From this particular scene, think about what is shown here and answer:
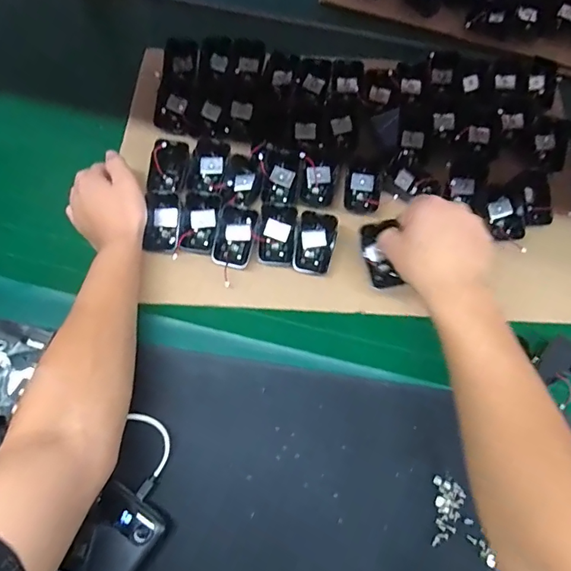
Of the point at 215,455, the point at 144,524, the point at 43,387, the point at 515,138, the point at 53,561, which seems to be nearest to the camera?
the point at 53,561

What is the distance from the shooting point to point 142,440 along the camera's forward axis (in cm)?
42.3

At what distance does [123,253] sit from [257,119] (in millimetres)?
265

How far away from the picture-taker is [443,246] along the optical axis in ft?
1.208

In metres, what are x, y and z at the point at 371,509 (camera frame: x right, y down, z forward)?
(0.082, 0.212, 0.428)

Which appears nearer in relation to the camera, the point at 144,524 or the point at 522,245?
the point at 144,524

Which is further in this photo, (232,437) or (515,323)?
(515,323)

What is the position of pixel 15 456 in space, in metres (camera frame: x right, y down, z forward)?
(-0.190, 0.120, 0.318)

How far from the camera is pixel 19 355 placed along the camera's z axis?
43.6 centimetres

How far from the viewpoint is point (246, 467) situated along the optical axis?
17.49 inches

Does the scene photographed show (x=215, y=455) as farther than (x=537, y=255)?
No

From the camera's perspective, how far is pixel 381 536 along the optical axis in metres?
0.418

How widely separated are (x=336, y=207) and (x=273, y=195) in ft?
0.259

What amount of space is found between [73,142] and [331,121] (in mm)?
560

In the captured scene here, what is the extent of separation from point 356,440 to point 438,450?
0.082 meters

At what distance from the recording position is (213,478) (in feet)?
1.445

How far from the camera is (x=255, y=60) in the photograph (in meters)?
0.641

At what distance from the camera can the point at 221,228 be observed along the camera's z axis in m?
0.527

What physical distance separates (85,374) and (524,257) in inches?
19.01

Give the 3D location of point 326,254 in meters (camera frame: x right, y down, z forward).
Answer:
(0.048, -0.036, 0.528)

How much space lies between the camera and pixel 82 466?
0.332m

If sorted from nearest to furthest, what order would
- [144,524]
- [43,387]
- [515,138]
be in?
[43,387]
[144,524]
[515,138]

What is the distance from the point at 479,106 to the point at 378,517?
0.522 meters
